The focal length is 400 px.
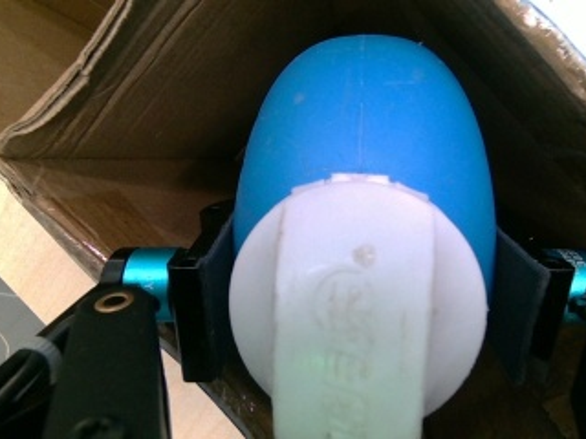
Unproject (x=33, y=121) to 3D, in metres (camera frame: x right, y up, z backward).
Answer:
(-0.053, 0.020, -0.085)

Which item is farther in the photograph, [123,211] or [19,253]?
[19,253]

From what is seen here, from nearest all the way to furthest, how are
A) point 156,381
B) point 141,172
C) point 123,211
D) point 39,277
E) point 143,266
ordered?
point 156,381 → point 143,266 → point 123,211 → point 141,172 → point 39,277

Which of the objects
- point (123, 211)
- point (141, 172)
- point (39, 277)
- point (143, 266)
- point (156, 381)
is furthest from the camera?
point (39, 277)

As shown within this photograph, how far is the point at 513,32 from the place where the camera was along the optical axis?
7.2cm

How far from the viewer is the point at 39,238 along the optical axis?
312 mm

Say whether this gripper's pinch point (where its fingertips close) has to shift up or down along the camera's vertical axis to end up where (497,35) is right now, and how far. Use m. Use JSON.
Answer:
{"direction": "up", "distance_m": 0.045}

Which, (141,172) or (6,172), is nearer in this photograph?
(6,172)

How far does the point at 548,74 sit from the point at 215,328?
8.2 cm

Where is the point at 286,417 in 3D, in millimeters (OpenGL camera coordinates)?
(-1, -29, -58)

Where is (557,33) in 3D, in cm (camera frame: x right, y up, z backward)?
(4.7, 3.3, -6.7)

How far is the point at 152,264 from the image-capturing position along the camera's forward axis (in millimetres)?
79

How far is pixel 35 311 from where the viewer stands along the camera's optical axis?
32.0 cm

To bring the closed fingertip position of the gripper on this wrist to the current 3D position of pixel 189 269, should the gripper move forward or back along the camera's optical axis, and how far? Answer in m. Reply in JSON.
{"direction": "back", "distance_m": 0.037}

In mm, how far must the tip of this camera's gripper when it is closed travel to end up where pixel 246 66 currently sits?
70

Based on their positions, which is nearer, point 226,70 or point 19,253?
point 226,70

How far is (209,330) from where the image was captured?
0.079m

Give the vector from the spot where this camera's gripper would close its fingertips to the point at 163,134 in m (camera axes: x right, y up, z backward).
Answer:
(-0.059, 0.036, -0.021)

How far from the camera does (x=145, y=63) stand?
96 mm

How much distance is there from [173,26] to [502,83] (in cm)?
7.9

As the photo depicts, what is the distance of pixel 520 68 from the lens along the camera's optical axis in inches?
3.17

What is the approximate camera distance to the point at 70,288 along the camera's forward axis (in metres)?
0.311

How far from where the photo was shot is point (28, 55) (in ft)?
0.445

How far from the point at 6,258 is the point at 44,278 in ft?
0.118

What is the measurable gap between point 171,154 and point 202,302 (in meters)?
0.090

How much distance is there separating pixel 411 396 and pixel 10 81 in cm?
13.1
